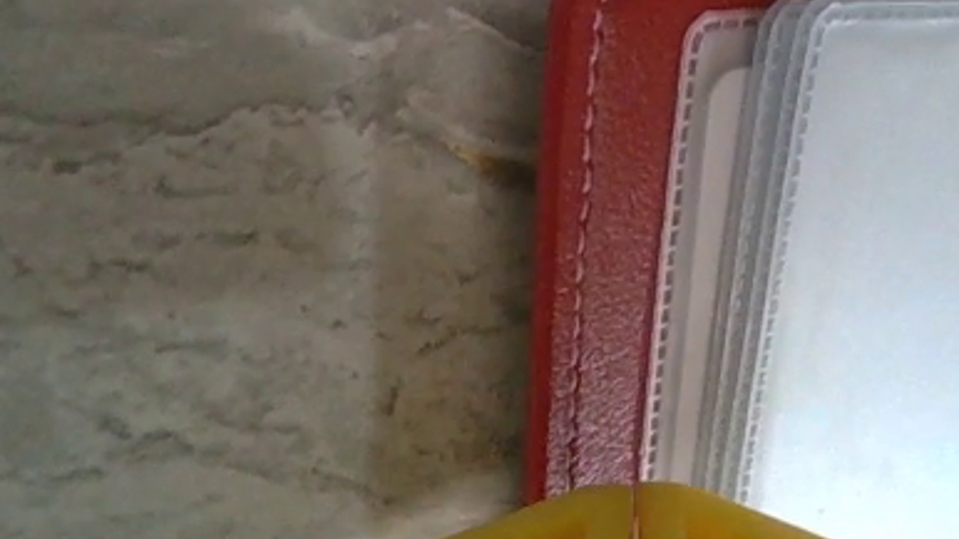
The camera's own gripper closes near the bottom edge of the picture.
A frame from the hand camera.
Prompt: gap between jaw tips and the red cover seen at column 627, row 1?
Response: Approx. 5.0 cm.

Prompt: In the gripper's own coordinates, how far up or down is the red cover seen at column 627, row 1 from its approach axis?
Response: Up by 4.9 cm.

